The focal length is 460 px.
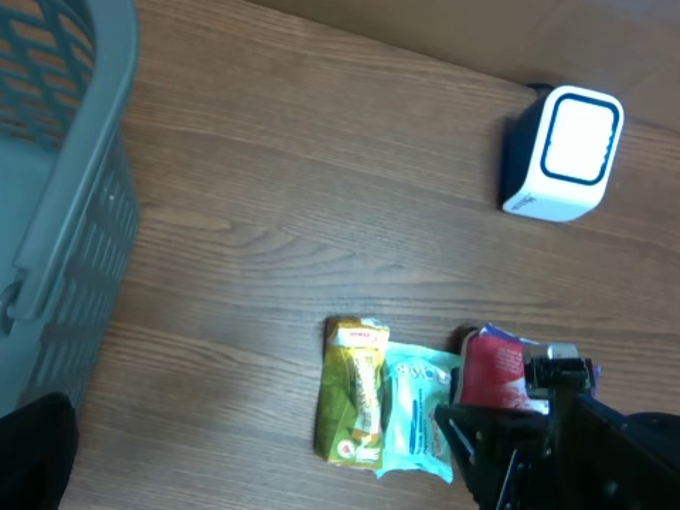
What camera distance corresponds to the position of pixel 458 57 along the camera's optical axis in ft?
1.789

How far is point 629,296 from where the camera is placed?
551mm

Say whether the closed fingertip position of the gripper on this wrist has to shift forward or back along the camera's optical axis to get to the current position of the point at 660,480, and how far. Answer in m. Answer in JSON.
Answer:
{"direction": "back", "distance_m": 0.028}

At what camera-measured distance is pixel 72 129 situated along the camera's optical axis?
0.178 meters

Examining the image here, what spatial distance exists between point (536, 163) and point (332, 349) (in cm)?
27.8

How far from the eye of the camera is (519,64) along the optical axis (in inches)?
21.19

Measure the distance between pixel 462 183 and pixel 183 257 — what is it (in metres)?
0.316

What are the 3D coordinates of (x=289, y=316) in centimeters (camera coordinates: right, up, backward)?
(-5.2, -6.2, -46.3)

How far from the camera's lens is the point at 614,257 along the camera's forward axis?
0.556 m

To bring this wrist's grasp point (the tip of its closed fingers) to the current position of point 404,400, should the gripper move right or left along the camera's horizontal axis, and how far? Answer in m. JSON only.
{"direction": "right", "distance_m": 0.068}

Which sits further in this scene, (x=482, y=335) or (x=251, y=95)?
(x=251, y=95)

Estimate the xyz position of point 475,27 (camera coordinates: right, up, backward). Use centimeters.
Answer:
(14.2, 24.1, -49.5)

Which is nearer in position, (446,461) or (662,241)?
(446,461)

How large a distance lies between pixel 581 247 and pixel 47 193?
54.4 cm

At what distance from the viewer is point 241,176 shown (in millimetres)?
476

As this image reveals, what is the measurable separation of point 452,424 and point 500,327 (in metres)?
0.145

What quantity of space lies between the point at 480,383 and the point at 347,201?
0.224 m

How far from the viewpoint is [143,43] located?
0.478 m

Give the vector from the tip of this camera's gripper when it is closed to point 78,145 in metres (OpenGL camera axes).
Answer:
(-0.098, 0.078, -0.082)

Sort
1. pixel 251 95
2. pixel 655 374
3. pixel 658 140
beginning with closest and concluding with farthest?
pixel 251 95 → pixel 655 374 → pixel 658 140

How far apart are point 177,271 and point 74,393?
14.4 centimetres

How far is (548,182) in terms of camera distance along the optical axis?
0.480m

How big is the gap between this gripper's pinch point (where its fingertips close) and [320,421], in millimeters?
367

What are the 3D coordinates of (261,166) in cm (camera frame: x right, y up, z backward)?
(-8.4, 9.4, -48.3)

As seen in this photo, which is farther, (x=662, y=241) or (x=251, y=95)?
(x=662, y=241)

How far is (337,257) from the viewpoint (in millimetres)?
484

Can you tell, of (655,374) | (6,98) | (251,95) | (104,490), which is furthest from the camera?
(655,374)
